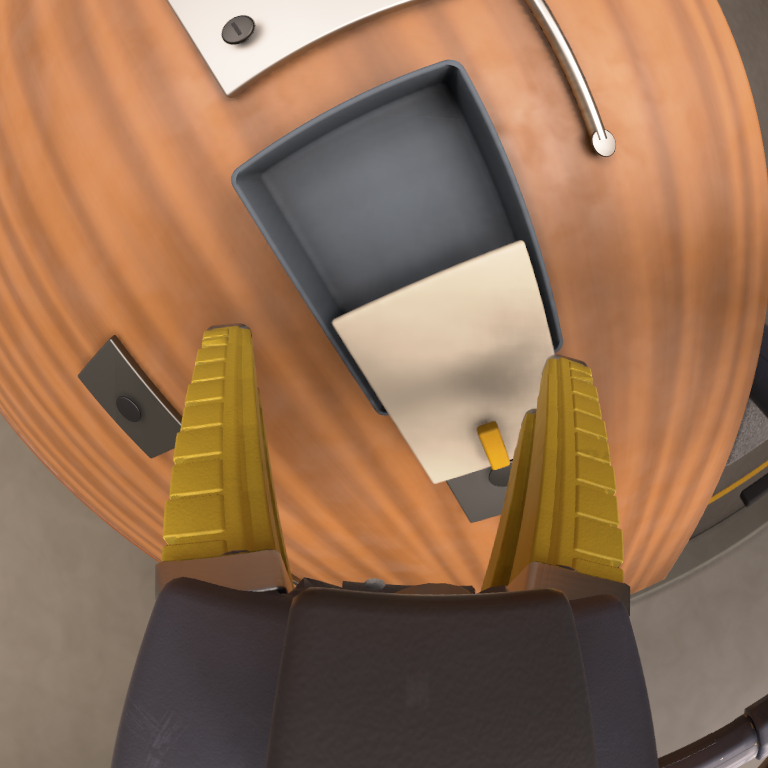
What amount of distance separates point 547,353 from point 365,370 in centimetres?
9.3

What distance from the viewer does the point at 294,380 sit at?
8.84 inches

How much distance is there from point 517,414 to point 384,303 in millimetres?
98

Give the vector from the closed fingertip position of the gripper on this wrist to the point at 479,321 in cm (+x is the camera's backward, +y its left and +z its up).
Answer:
(-0.5, -3.8, 2.7)

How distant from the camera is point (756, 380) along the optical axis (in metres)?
0.36

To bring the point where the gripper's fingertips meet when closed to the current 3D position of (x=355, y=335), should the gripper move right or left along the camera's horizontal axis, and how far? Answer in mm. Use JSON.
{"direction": "left", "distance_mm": 19}

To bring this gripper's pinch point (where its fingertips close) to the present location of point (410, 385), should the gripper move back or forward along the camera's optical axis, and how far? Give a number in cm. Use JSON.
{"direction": "forward", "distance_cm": 2.7}

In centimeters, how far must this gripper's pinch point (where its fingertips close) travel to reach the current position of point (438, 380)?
3.3

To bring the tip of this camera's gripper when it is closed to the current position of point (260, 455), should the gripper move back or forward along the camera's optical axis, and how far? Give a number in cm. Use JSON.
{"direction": "back", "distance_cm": 6.9}

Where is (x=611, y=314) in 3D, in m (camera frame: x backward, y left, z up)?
(-0.185, -0.147, 0.045)

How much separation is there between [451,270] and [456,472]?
0.426ft

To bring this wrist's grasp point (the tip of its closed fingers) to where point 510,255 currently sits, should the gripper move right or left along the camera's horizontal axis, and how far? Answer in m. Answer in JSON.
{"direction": "right", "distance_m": 0.048}

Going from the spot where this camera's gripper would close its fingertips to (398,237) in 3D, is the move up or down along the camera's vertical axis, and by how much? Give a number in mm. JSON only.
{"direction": "up", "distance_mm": 74}

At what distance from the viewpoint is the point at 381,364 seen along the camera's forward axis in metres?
0.17

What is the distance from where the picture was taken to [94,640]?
1.53 m

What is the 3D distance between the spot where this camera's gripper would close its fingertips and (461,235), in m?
0.08

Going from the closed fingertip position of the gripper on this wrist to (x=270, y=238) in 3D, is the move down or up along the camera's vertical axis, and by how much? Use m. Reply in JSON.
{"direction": "up", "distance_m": 0.063}

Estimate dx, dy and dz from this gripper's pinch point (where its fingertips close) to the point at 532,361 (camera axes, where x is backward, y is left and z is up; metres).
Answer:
(-0.016, -0.069, 0.009)

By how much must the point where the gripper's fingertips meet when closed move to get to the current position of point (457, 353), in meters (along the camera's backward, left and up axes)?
(-0.016, -0.029, 0.013)

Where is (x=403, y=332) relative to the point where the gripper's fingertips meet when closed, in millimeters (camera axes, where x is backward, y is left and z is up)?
(-10, -3, 22)
